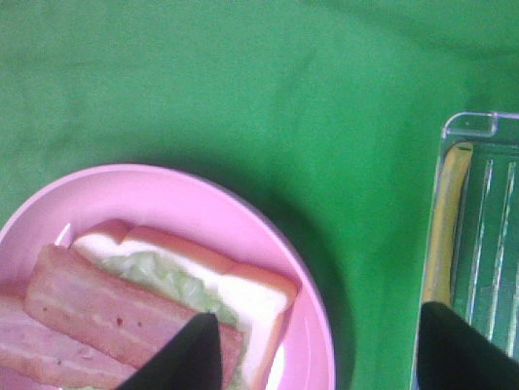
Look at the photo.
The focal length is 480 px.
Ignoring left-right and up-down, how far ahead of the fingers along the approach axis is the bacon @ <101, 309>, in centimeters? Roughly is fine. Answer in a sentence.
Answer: Along where the gripper points, the separation between its tips and the bacon @ <101, 309> is 13 centimeters.
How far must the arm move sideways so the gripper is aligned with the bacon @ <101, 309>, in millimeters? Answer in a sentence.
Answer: The horizontal offset in the image from the tool tip to the bacon @ <101, 309> is 112 millimeters left.
